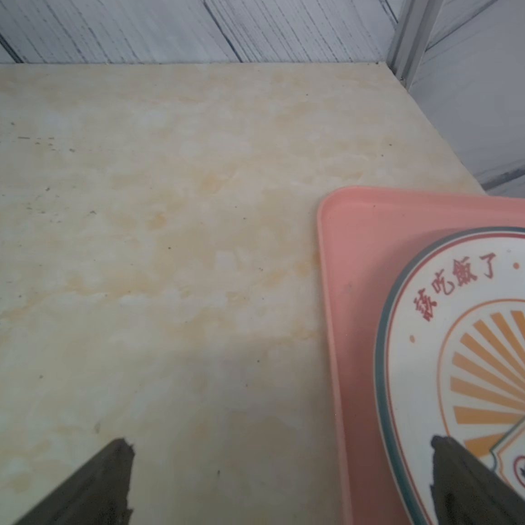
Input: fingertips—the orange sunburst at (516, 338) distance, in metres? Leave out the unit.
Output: 0.142
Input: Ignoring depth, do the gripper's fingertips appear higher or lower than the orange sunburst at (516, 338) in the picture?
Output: lower
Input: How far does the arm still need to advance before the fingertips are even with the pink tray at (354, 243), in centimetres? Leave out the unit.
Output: 12.7
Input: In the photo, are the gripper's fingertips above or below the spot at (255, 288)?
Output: below
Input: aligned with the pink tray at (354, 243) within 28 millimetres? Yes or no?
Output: no
